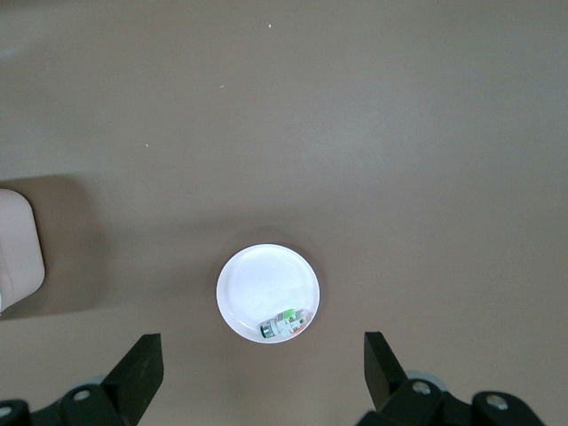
### The white plate near <267, 280>: how wide (inches)? Reply in plain English.
To fit around the white plate near <267, 280>, the fingers should spread 7.2 inches.

### how far away is the white plate near <267, 280> from the camera in this shot
I need it in inches. Reply in plain English.
The white plate near <267, 280> is at a depth of 24.3 inches.

